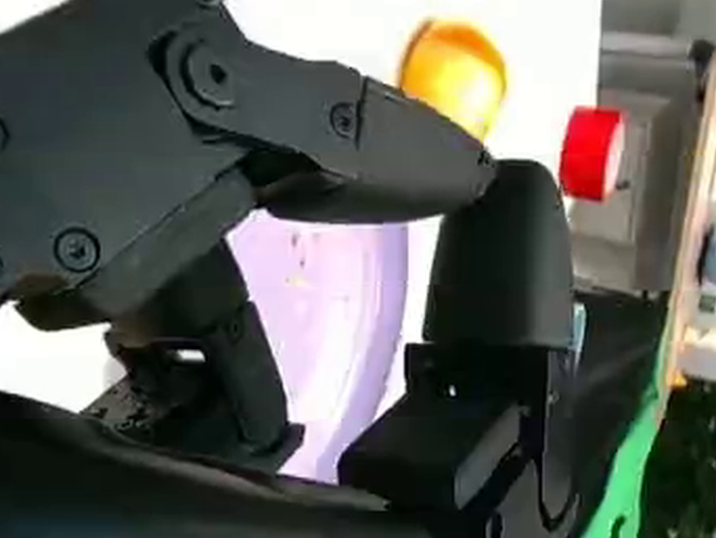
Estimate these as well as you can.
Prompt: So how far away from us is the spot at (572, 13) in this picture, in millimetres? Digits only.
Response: 737

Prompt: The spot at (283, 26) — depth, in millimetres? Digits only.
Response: 345

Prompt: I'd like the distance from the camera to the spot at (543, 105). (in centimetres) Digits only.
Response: 71.5

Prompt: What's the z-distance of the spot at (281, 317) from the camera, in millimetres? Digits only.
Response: 390

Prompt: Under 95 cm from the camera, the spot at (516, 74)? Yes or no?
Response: Yes

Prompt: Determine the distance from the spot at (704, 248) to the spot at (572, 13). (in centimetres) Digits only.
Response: 155.7

